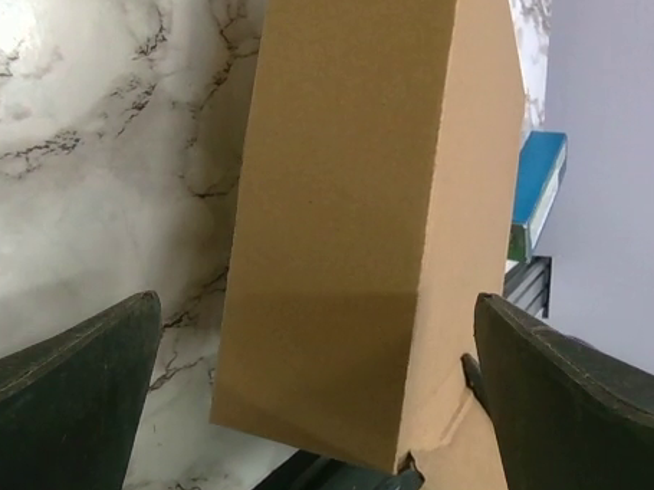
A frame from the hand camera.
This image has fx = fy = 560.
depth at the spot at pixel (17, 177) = 161 mm
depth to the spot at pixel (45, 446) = 94 mm
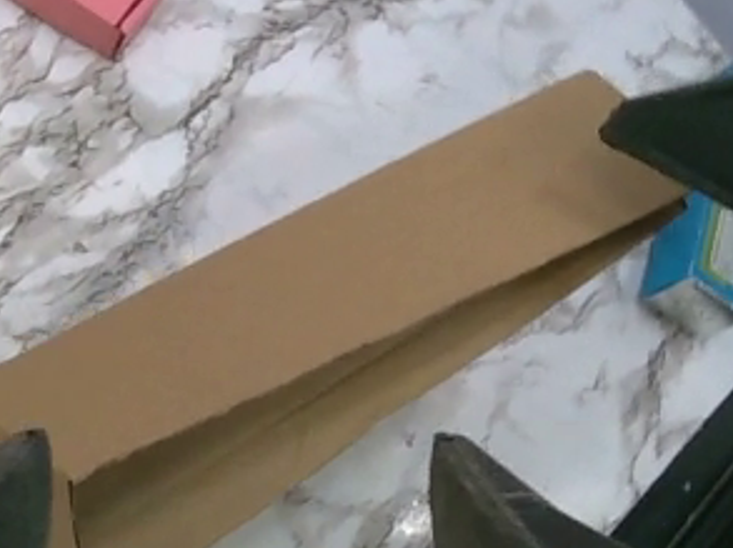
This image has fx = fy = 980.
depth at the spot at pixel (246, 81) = 525 mm
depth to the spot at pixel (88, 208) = 453 mm
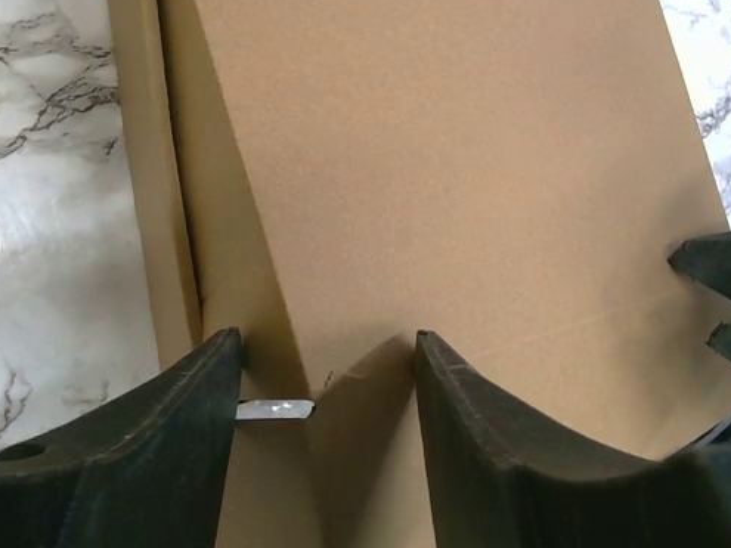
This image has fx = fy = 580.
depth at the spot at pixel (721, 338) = 186 mm
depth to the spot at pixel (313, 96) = 155 mm
